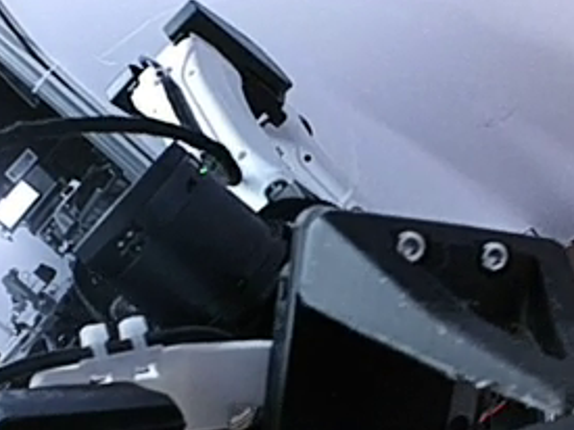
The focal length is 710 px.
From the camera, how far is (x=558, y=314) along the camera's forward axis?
0.14 meters

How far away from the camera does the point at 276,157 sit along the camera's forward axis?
1.255 feet

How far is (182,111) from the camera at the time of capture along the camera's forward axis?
42.3cm

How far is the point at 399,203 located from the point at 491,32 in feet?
0.76

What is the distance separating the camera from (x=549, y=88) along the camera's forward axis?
0.70 metres

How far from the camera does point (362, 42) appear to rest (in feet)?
2.33

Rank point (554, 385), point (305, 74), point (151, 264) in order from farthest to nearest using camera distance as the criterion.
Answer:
point (305, 74), point (151, 264), point (554, 385)

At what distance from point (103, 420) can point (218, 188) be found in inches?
4.41

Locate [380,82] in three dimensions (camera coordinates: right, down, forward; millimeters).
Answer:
(98, -139, 732)

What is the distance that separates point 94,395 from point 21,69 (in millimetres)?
715

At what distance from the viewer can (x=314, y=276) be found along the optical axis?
0.16m

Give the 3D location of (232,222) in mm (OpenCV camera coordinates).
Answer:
(-19, 3, 245)

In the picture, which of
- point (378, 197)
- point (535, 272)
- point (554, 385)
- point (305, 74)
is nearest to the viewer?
point (554, 385)

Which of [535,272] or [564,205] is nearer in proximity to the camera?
[535,272]

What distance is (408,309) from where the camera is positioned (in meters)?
0.13

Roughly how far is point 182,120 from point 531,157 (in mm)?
461

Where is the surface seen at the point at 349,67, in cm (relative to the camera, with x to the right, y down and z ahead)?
(6.5, -15.4, 72.9)

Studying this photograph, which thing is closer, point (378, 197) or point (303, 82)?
point (303, 82)

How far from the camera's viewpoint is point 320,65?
2.404 feet

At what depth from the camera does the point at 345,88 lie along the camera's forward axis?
29.20 inches

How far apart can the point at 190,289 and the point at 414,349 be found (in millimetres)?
123

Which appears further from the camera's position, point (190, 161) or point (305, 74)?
point (305, 74)

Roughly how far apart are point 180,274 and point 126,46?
0.58 metres
